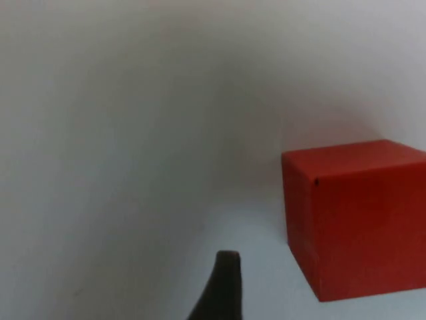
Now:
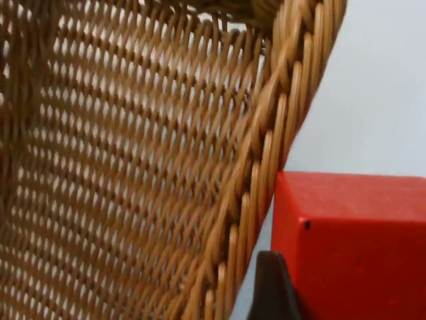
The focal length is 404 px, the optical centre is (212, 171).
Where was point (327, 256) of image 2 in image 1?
moved
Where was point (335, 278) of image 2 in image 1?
moved
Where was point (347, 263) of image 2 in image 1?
moved
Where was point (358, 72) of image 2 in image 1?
out of view
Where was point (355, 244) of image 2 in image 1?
moved
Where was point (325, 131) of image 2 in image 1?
out of view
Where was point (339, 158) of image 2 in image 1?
out of view
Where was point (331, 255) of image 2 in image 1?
moved
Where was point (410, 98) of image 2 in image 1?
out of view
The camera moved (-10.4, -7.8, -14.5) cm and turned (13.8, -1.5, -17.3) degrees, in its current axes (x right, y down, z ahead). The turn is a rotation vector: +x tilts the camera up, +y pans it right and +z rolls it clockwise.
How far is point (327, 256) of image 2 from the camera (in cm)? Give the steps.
In image 1: it moved, so can't triangulate
Estimated depth: about 9.6 cm
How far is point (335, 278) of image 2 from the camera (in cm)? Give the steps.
In image 1: it moved, so can't triangulate
Estimated depth: about 9.7 cm
